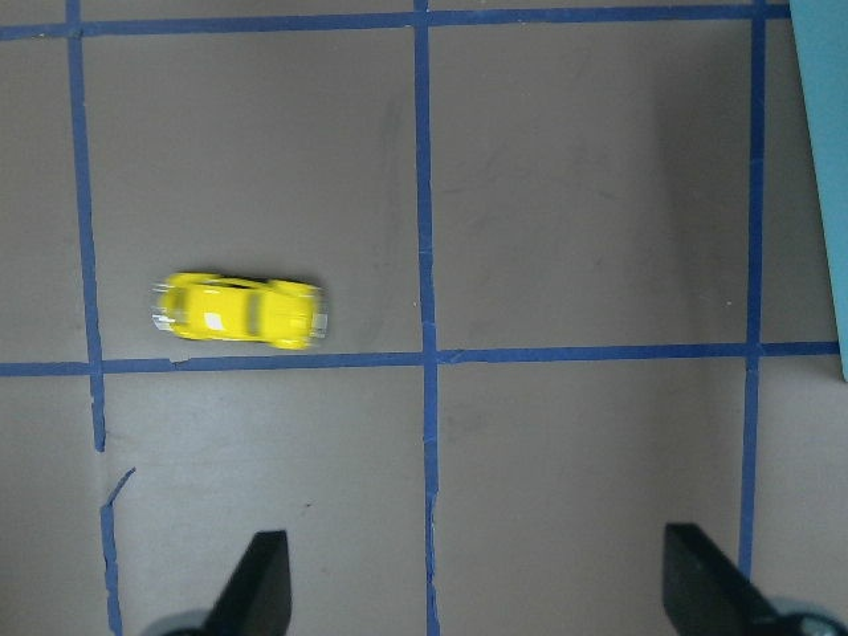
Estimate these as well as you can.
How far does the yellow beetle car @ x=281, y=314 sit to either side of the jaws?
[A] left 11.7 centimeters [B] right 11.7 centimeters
[A]
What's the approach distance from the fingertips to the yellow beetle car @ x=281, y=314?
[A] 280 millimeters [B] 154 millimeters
[A]
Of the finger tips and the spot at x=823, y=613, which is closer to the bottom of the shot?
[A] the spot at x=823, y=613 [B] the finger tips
[A]
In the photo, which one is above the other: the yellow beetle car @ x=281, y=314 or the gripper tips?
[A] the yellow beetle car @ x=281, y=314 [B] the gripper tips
[A]
